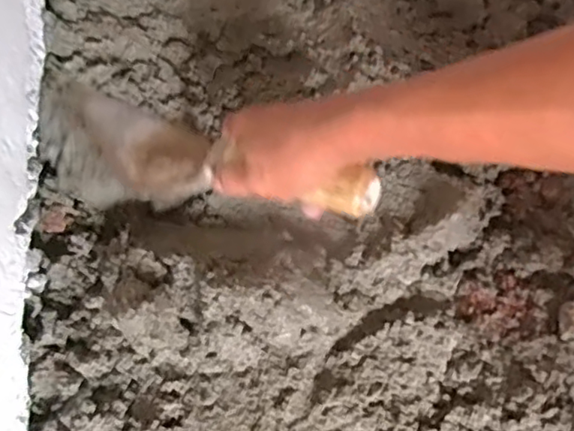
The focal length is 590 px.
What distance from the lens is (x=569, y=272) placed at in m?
0.499

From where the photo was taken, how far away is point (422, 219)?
1.556 ft

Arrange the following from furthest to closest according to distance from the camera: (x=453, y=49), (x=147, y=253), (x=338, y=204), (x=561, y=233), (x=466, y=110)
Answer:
(x=453, y=49), (x=561, y=233), (x=147, y=253), (x=338, y=204), (x=466, y=110)

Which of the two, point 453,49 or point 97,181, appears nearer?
point 97,181

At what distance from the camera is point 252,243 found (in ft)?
1.552

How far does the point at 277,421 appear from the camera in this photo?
0.459m

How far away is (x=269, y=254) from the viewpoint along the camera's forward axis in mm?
462

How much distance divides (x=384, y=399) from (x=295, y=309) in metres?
0.106

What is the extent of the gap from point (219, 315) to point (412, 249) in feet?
0.530

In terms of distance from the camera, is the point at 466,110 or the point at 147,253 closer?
the point at 466,110

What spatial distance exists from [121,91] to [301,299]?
25.3 centimetres

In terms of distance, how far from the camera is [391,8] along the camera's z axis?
0.581 meters

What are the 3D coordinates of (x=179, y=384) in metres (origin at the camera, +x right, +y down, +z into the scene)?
(-0.085, 0.134, 0.469)

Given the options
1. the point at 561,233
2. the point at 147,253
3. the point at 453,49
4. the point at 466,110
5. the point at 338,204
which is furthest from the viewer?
the point at 453,49

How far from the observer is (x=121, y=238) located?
1.567 ft

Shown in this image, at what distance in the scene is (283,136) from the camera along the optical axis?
1.186 feet

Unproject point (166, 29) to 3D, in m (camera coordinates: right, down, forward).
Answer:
(-0.113, -0.175, 0.557)

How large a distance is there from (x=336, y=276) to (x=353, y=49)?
20.2cm

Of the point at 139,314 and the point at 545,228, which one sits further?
the point at 545,228

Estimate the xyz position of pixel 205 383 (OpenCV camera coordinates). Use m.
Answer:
(-0.065, 0.133, 0.468)

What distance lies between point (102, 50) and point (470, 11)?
34.9cm

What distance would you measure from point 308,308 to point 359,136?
159 mm

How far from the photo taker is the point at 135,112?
20.91 inches
